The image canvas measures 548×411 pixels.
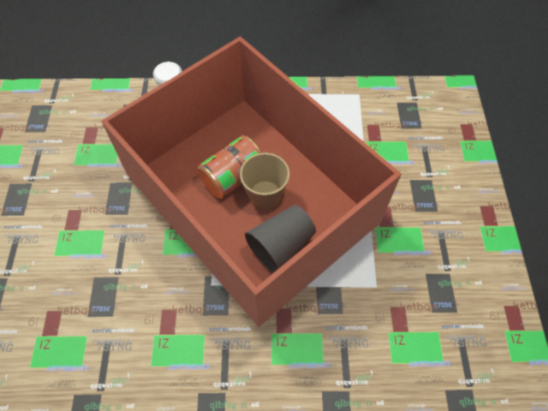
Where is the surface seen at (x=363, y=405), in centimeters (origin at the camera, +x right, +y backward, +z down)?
(14.0, -77.6, 31.2)

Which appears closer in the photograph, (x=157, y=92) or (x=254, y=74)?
(x=157, y=92)

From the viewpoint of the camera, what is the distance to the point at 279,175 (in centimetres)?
93.0

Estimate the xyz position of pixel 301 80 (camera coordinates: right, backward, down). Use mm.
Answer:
(61, -1098, -277)

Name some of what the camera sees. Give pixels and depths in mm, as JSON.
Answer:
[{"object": "can", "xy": [227, 166], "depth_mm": 899}]

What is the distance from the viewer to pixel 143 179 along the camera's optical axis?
2.781 ft

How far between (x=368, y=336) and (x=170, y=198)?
39.6cm

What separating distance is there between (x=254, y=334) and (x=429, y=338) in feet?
0.95

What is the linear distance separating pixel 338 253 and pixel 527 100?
67.46 inches

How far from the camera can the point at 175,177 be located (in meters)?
0.97

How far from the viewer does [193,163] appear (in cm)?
98.7

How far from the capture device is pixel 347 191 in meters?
0.94

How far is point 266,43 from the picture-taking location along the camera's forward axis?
7.597 ft

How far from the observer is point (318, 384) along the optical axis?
790 mm

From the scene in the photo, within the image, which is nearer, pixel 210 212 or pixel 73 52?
pixel 210 212

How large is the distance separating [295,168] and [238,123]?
0.16 metres

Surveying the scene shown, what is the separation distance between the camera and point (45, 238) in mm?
912

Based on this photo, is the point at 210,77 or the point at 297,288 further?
the point at 210,77
